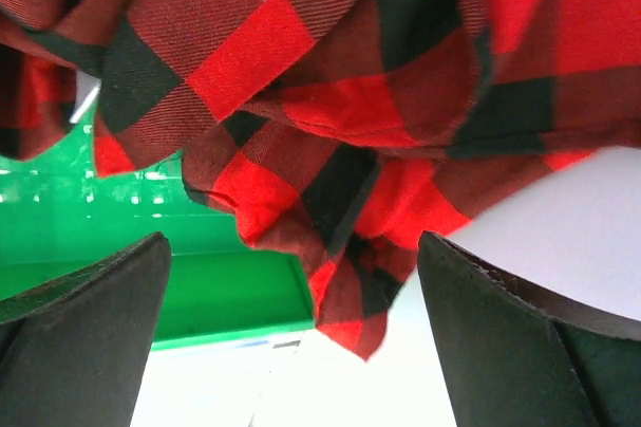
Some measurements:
quick check: the plaid cloth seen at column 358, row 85 left or right of the tool tip
Right, that's it.

Determine whether the green tray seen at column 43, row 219 is within 70 millimetres of the end-effector fingertips.
no

